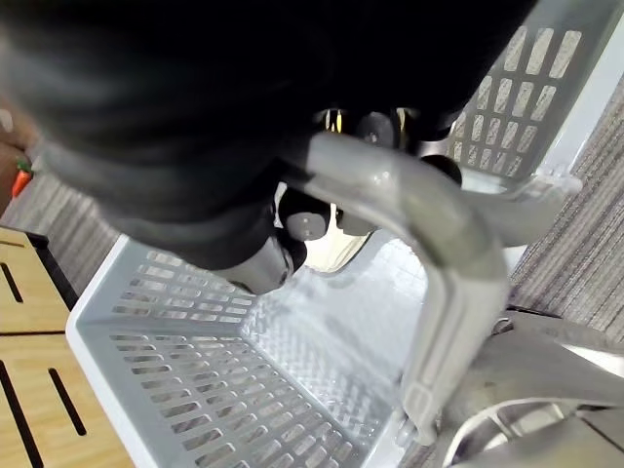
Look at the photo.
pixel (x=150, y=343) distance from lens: 29.7 cm
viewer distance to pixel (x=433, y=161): 11.0 cm
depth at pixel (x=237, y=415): 27.3 cm
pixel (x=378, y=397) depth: 33.3 cm
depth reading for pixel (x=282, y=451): 26.3 cm
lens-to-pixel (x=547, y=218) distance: 9.8 cm
